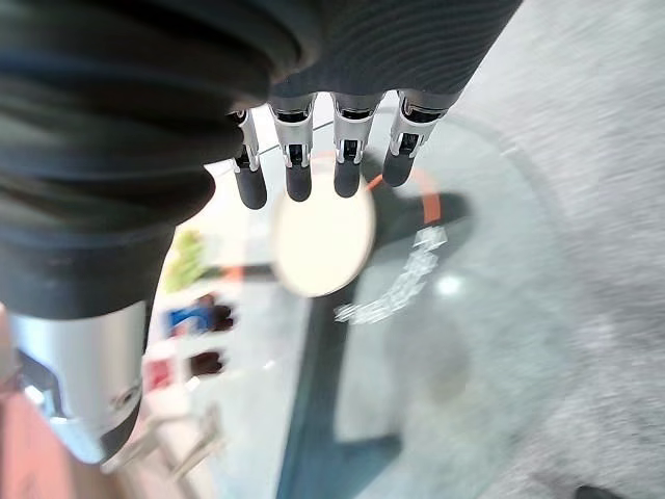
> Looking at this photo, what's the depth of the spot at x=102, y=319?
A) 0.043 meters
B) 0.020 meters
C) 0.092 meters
C
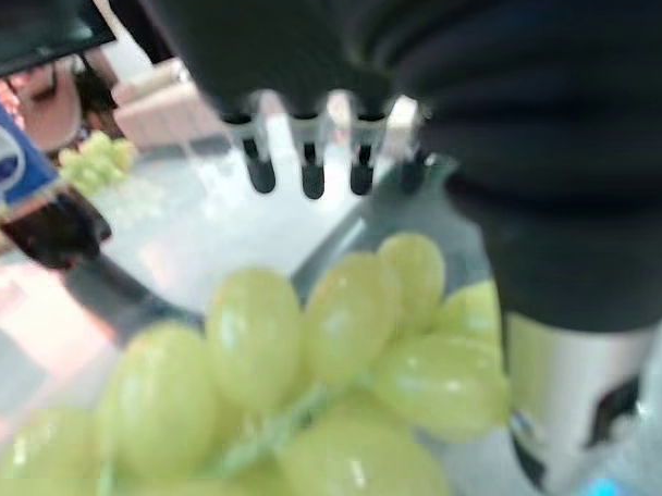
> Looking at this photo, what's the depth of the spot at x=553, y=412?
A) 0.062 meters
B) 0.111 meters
A
